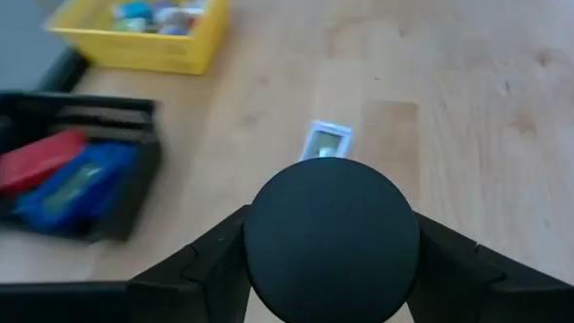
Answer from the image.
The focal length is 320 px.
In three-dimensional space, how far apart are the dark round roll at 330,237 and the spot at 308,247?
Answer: 0.2 in
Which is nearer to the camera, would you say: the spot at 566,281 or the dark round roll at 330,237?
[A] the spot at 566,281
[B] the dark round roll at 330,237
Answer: B
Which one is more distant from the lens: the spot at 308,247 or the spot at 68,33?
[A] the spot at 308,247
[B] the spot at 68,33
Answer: B
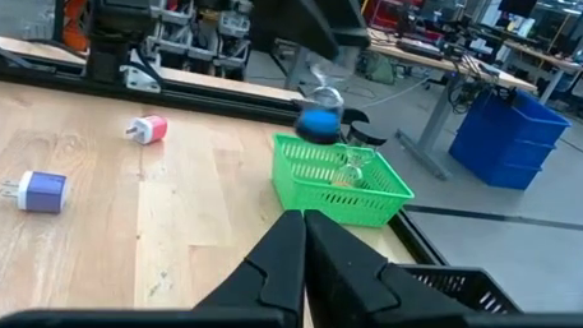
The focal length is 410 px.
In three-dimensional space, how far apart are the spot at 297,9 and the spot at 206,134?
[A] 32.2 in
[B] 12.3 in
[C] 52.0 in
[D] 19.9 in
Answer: B
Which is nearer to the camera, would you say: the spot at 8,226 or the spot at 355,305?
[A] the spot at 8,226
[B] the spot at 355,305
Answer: B
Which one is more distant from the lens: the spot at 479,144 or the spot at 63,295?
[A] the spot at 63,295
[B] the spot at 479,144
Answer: B
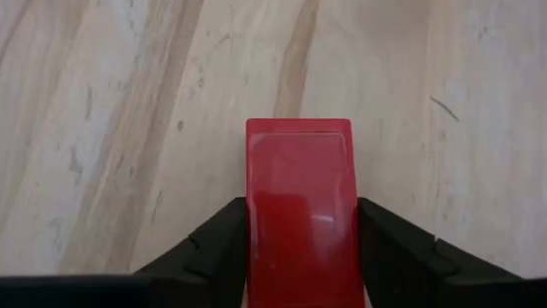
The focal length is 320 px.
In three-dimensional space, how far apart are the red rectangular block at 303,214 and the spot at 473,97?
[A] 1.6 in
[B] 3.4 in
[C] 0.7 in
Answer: B
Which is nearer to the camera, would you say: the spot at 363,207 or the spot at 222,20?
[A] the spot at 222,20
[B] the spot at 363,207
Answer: B
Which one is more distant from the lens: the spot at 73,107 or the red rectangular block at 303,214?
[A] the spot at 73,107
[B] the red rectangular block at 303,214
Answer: A
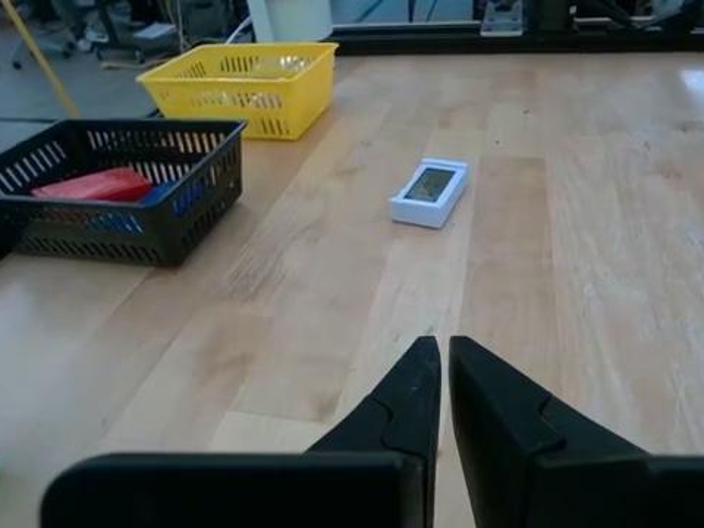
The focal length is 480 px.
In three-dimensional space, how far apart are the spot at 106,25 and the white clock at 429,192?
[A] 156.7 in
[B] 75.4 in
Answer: A
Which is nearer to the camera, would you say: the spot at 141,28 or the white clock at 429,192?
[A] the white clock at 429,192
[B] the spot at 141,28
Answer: A
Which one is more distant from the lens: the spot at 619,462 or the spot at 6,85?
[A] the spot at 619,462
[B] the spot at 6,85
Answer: B
